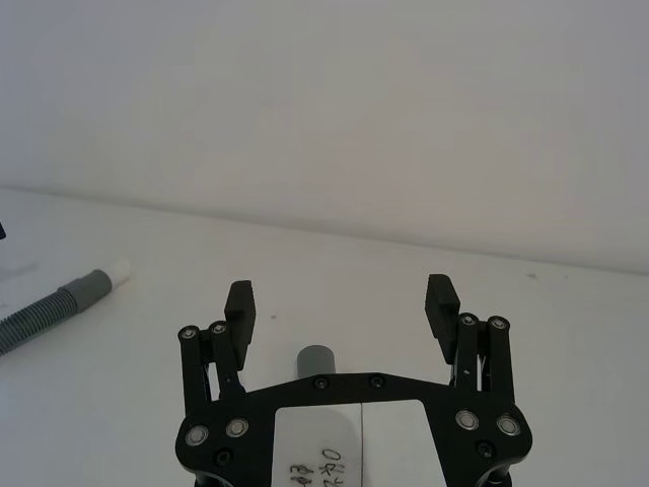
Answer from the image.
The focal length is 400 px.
The additional distance from the camera to the point at x=259, y=135, beyond the point at x=581, y=76, is 10.5 cm.
Out of the point at x=80, y=39 and the point at x=631, y=356, closest to the camera is the point at x=631, y=356.
Measured from the camera, the point at x=616, y=288 is 42.7 cm away.
In camera coordinates, the point at x=537, y=148 has a depth of 39.8 cm.
The range from the camera to the point at x=73, y=35 is 43.3 cm.
